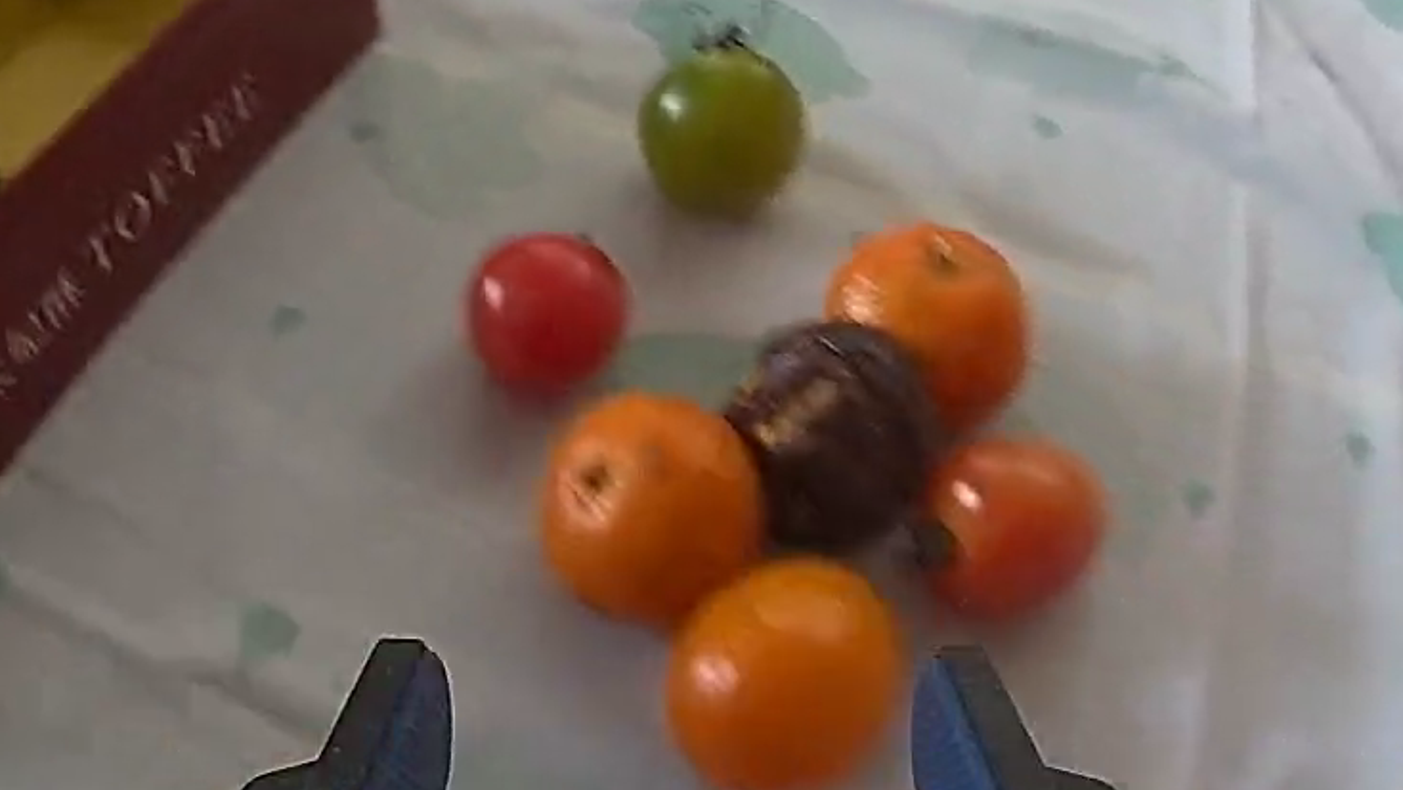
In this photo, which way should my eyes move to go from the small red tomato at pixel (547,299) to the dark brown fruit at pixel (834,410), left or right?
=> Right.
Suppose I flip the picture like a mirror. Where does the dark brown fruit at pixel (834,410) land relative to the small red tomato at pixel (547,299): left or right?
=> Left.
